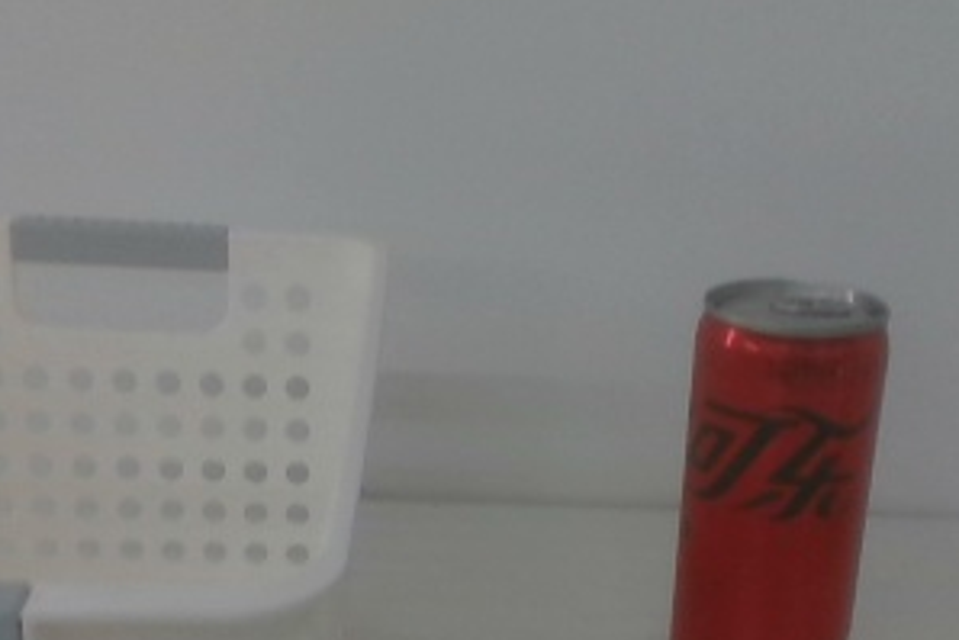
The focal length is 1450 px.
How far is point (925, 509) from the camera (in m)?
0.67
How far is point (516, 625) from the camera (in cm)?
56.1
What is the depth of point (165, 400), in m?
0.51
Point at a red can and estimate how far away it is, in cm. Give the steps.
Location: (777, 522)
Opposite edges: (679, 512), (861, 532)
Span in pixels = √((861 - 679)² + (532 - 512)²) = 183 px
Real span ≈ 5.4 cm
Depth = focal length · real span / span in pixels = 1450 · 5.4 / 183 = 42.8 cm
